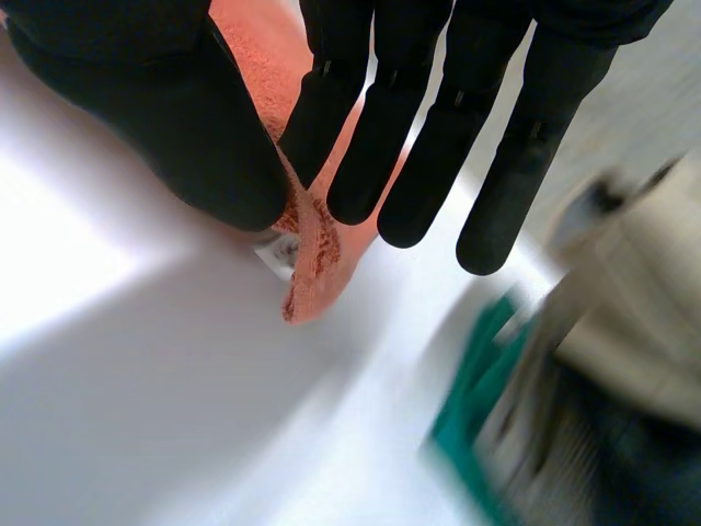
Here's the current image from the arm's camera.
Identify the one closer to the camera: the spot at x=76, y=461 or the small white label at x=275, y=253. The spot at x=76, y=461
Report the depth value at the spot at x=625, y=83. 46 cm
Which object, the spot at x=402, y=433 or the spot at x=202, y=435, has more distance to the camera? The spot at x=402, y=433
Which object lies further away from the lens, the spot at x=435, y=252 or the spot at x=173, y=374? The spot at x=435, y=252
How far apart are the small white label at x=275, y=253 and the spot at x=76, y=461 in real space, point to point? 12 cm
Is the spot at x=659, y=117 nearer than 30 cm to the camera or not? No
